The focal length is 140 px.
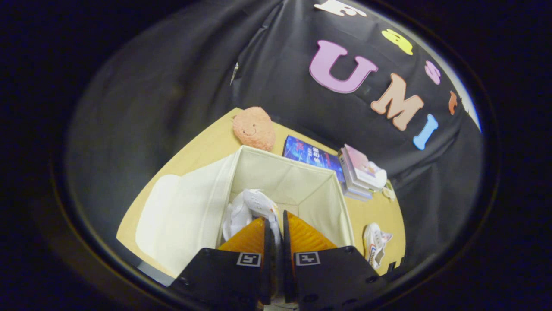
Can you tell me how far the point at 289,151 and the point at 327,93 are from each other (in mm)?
447

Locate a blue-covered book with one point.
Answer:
(313, 155)

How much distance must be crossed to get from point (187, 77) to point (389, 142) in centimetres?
114.2

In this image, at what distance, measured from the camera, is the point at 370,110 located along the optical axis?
623 millimetres

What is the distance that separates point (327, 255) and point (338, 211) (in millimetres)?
185

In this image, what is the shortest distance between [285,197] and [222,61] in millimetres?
677

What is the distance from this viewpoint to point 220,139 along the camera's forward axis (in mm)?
458

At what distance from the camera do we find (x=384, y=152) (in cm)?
75.3

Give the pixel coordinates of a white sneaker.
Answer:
(250, 209)

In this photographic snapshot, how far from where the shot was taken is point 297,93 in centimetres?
65.9

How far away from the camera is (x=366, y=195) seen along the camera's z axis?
488mm

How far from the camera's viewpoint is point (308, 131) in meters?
0.795

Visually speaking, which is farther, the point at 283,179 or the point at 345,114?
the point at 345,114

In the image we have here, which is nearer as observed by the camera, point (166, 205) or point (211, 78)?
point (166, 205)

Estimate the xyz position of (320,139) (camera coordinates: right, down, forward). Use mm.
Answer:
(248, -145, 816)

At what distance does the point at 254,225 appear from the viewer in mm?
117

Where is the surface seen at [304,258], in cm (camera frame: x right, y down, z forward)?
(1.4, 6.3, 6.1)

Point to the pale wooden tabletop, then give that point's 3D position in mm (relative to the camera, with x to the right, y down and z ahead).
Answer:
(202, 147), at (-237, -49, 396)

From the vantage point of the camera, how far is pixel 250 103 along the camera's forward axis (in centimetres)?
73.0

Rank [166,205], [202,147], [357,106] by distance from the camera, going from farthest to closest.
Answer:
[357,106] > [202,147] > [166,205]
